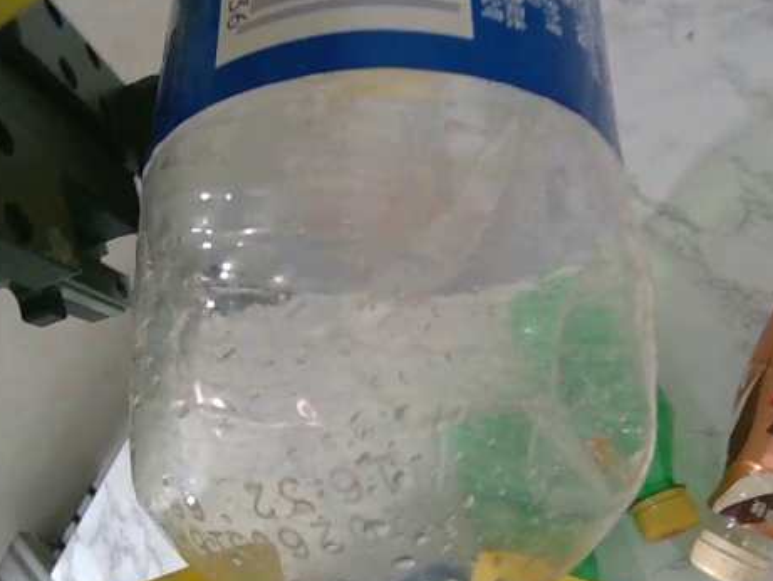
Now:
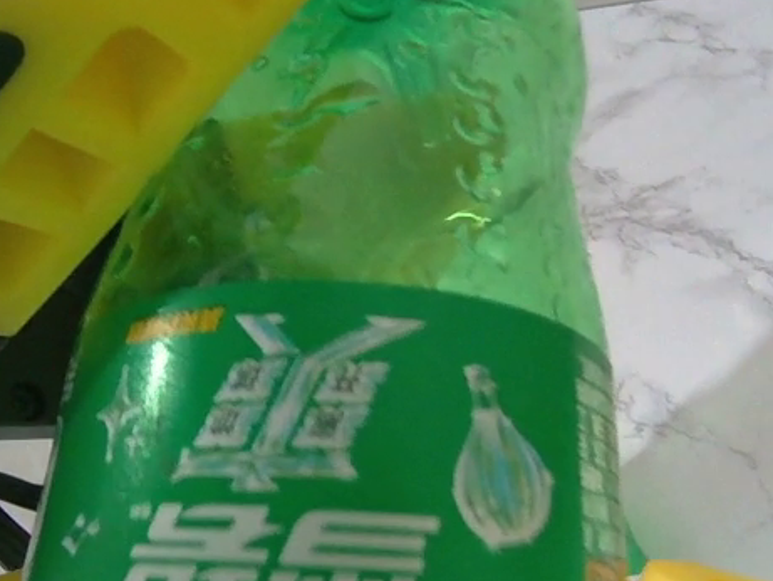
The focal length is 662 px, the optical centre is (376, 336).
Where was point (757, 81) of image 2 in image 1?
[665, 33]
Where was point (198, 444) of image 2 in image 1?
moved
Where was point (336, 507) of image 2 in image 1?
moved
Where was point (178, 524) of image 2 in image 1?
moved
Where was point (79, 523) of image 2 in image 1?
moved
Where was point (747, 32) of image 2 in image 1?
out of view
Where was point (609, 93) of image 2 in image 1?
hidden
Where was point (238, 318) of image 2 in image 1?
moved
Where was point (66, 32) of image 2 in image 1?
out of view
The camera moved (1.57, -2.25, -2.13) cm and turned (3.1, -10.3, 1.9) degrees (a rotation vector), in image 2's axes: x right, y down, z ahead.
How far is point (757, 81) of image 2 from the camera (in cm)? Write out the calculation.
Same point in image 1: (665, 33)
Lens distortion: small
With the camera's turn undone = (665, 33) rotated by (-3.1, 10.3, -1.9) degrees = (800, 36)
Parallax in y = 36 - 81 = -45 px
Pixels from centre = 36 - 336 = -300 px
Depth = (focal length * move down - pixels from centre * move ahead) / parallax = (662 * (-2.25) - (-300) * (-2.13)) / (-45) = (-1489.5 - 639) / (-45) = -2128.5 / (-45) = 47.3 cm
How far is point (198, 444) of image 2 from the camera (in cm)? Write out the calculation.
Same point in image 1: it moved, so can't triangulate
Estimated depth ~ 6.1 cm
